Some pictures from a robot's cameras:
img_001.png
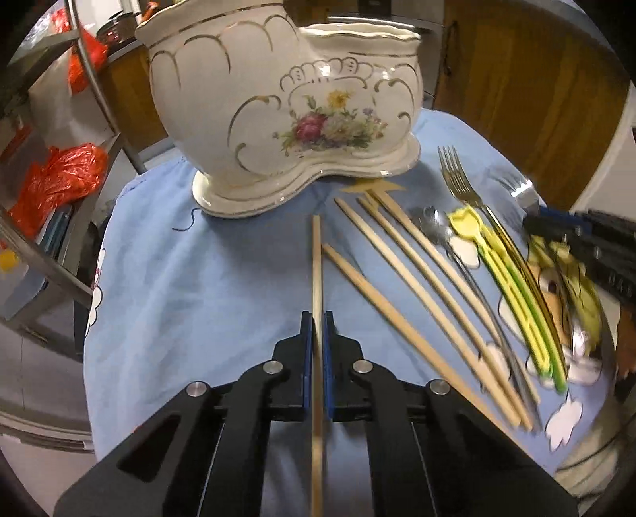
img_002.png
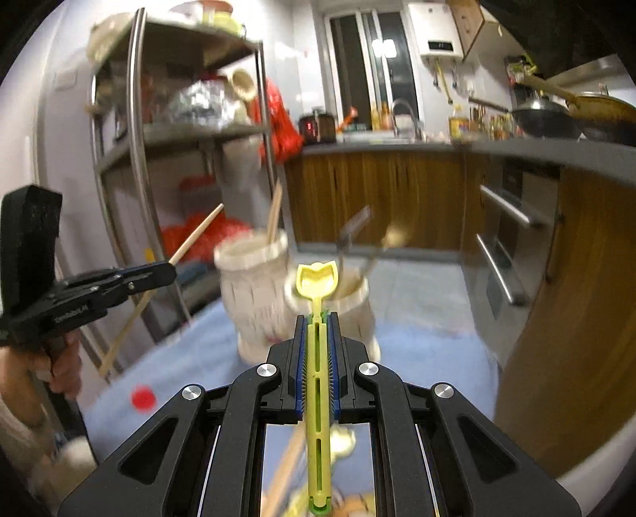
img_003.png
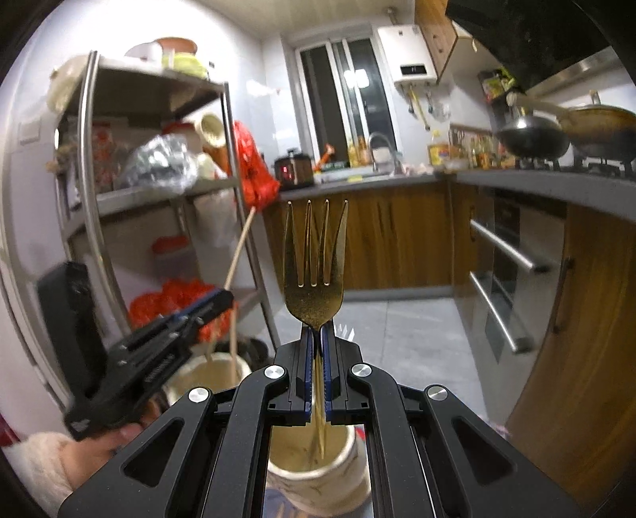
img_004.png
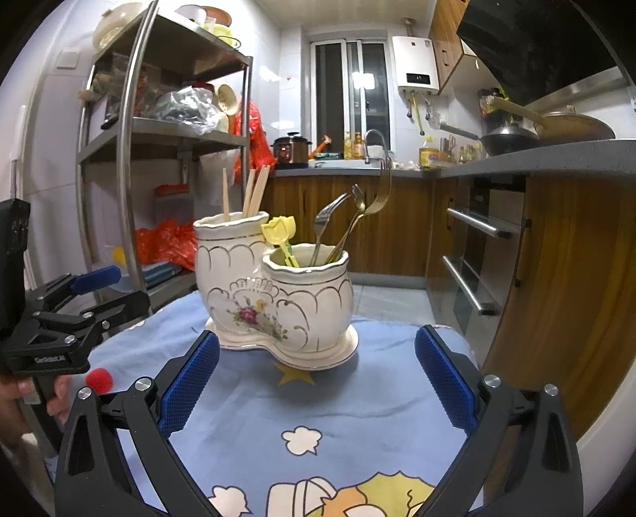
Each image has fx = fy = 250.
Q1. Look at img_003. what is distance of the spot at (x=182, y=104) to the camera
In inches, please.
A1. ~26.8 inches

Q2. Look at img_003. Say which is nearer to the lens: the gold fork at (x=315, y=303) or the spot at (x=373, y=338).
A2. the gold fork at (x=315, y=303)

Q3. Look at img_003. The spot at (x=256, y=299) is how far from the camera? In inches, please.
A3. ~33.9 inches

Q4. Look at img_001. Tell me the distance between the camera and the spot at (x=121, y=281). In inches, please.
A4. ~5.5 inches

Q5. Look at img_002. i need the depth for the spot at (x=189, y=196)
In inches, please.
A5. ~32.5 inches

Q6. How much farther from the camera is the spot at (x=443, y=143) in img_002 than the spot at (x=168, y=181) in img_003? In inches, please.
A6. 25.7 inches

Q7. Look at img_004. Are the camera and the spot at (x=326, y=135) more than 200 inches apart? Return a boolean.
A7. false

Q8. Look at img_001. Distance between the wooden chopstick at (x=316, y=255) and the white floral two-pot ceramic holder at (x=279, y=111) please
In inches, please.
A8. ~3.3 inches

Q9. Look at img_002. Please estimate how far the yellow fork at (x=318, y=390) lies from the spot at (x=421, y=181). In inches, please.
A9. ~57.6 inches

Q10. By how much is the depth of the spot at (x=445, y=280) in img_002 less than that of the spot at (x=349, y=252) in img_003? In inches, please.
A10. 7.8 inches

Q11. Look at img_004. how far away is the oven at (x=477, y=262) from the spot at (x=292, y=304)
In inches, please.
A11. ~27.5 inches

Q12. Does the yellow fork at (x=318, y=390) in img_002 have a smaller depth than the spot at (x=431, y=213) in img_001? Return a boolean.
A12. true

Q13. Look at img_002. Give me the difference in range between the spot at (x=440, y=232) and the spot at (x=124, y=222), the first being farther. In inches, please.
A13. ~29.8 inches

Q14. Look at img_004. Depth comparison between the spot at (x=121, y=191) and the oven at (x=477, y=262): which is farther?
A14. the oven at (x=477, y=262)

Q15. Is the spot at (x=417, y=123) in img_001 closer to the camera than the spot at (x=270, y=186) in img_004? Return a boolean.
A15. true

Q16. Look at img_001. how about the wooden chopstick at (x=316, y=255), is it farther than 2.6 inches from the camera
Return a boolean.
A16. true

